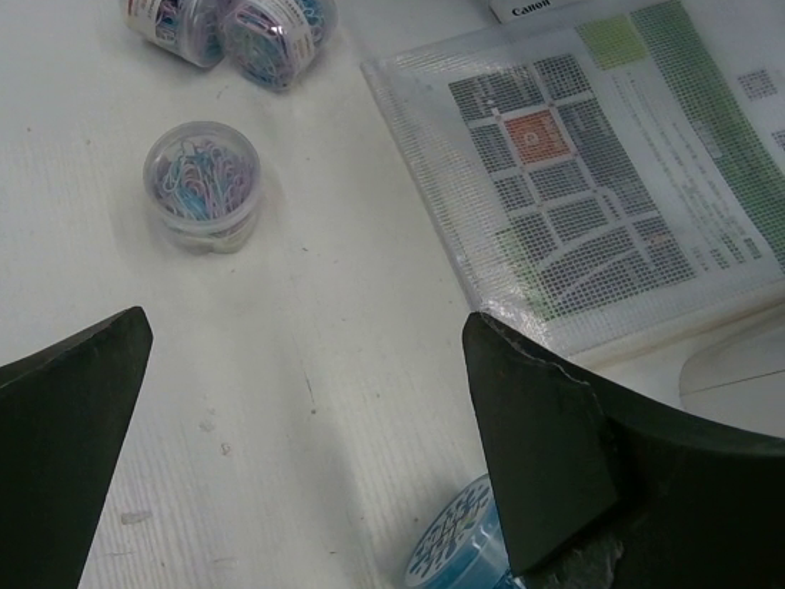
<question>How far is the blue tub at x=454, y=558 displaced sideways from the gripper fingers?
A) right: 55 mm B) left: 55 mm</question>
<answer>A</answer>
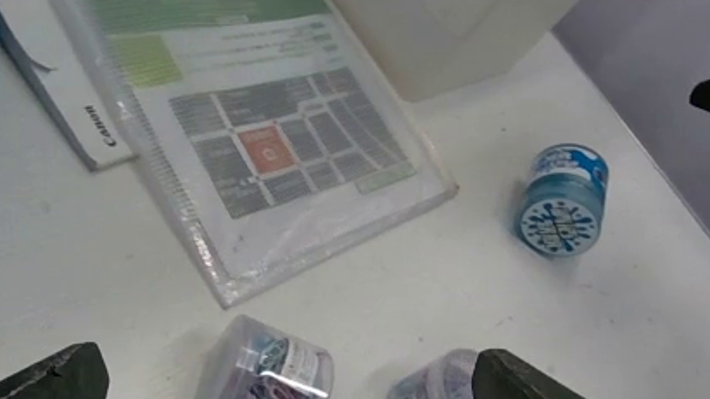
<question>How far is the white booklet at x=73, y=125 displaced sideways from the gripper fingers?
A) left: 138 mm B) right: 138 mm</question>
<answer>A</answer>
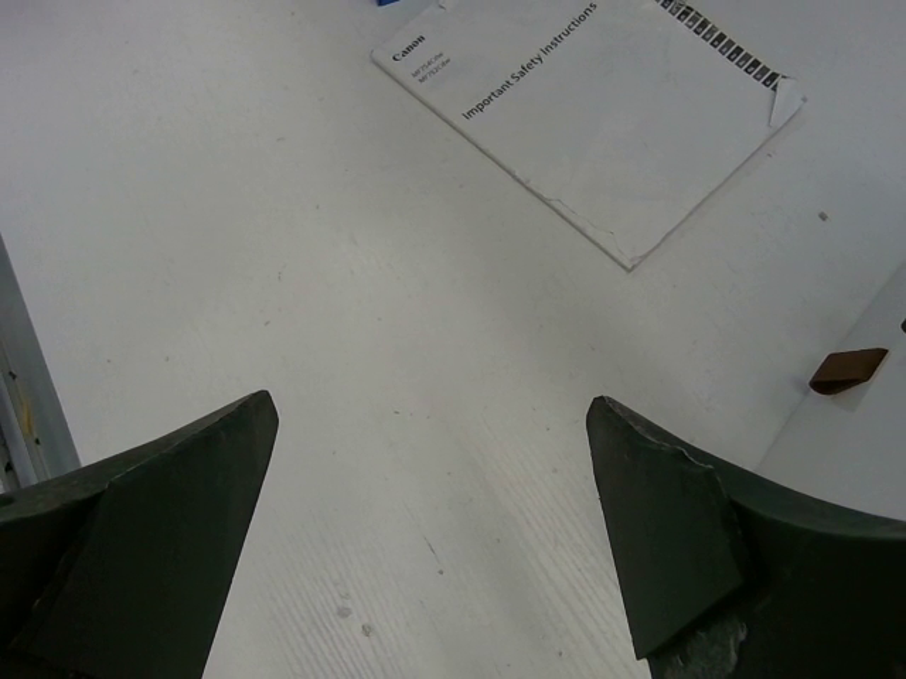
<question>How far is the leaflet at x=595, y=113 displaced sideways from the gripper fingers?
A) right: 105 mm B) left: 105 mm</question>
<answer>A</answer>
